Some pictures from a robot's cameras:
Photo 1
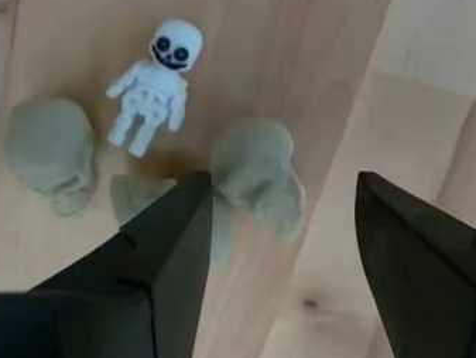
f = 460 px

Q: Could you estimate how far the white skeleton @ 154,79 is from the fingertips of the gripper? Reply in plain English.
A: Measured at the fingertips, my distance to the white skeleton @ 154,79 is 43 millimeters.
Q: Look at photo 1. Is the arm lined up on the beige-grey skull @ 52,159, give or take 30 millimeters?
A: No.
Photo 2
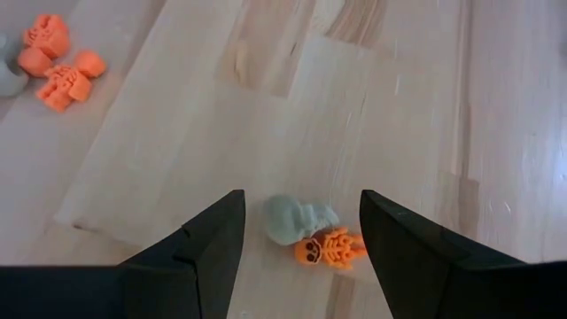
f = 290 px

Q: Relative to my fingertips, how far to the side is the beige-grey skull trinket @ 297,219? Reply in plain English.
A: The side-to-side move that centers the gripper on the beige-grey skull trinket @ 297,219 is 4 millimeters to the left.
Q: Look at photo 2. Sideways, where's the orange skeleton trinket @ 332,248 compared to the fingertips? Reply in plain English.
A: Lining my fingers up with the orange skeleton trinket @ 332,248 takes a sideways move of 12 millimeters to the right.
